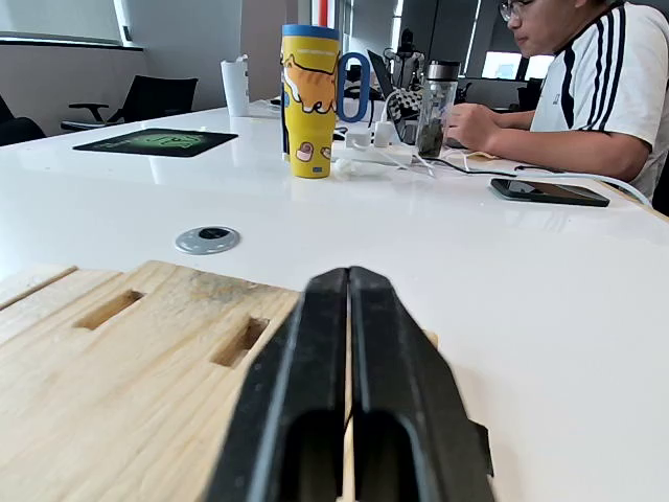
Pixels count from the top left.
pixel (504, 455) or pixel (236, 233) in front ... pixel (504, 455)
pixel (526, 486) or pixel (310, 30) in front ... pixel (526, 486)
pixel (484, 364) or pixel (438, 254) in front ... pixel (484, 364)
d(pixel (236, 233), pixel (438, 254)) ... 0.206 m
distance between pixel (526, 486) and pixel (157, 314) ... 0.198 m
